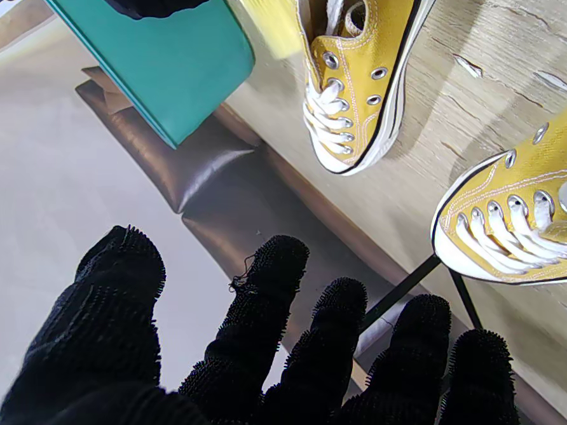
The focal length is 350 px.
Let me know the depth of the spot at <164, 154>. Report lengths in mm.
~709 millimetres
Out of the spot at <269, 117> and the spot at <325, 21>, which one is the farther away?
The spot at <269, 117>
What is the depth value of the spot at <460, 70>, in mm?
~204 millimetres
I'd like to know which is nearer the camera: the spot at <529, 84> or the spot at <529, 321>.
The spot at <529, 84>
what is distance between the spot at <556, 368> and the spot at <529, 321>
Report lengths in mm.
~67 millimetres
Taking depth into account, what's the distance between the spot at <325, 21> and the spot at <460, 70>, in mm?
~82 millimetres
